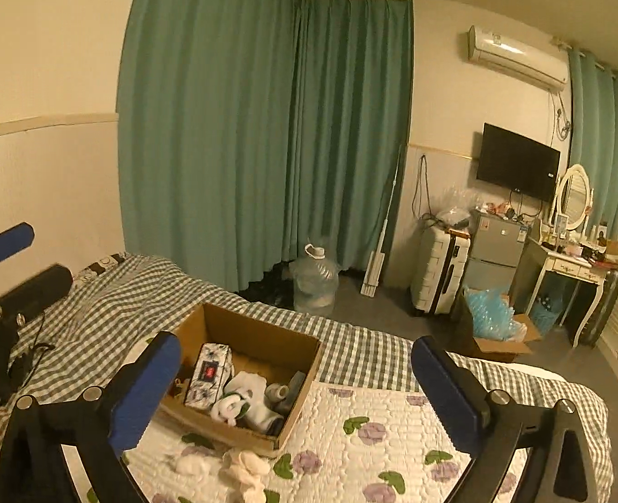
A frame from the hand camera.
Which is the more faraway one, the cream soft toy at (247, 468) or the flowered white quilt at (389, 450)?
The flowered white quilt
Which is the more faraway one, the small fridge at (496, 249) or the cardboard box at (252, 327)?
The small fridge
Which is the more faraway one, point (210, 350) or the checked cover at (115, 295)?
The checked cover at (115, 295)
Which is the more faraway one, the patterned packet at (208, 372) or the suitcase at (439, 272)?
The suitcase
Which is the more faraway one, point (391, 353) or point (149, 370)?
Point (391, 353)
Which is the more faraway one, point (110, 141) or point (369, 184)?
Point (369, 184)
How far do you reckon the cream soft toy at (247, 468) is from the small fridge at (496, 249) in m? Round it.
1.82 metres
